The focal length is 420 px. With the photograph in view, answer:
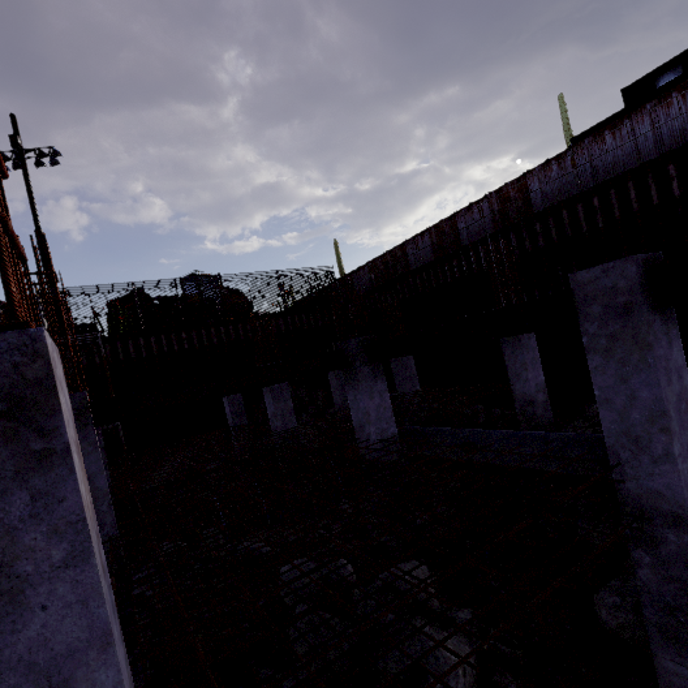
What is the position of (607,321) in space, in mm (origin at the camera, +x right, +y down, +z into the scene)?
(2578, -209, 4038)

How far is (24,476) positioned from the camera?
143cm

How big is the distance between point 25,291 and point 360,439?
7050 millimetres

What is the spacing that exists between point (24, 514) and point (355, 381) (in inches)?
272

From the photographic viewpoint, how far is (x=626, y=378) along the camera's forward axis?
3.97 meters

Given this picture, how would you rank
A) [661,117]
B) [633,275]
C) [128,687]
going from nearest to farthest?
1. [128,687]
2. [633,275]
3. [661,117]

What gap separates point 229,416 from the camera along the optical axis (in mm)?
16663

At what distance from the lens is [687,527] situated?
146 inches

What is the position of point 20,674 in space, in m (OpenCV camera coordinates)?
(-1.06, 1.09, 1.34)

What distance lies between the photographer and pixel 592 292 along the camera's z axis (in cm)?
413

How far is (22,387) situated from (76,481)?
0.38 m

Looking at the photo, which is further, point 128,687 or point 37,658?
point 128,687

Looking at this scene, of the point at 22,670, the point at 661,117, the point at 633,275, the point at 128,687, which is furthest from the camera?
the point at 661,117

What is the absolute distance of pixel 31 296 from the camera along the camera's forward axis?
5.73 meters

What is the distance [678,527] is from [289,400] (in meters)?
10.00

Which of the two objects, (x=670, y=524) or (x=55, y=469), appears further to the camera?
(x=670, y=524)

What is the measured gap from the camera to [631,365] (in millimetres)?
3920

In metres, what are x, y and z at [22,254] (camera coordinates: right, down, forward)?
(-1.42, -0.39, 1.89)

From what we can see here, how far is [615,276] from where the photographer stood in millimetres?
3924

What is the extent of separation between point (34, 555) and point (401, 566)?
6114 mm

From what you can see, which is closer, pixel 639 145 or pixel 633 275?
pixel 633 275

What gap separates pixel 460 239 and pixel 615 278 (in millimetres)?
17736

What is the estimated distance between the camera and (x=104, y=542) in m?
5.32
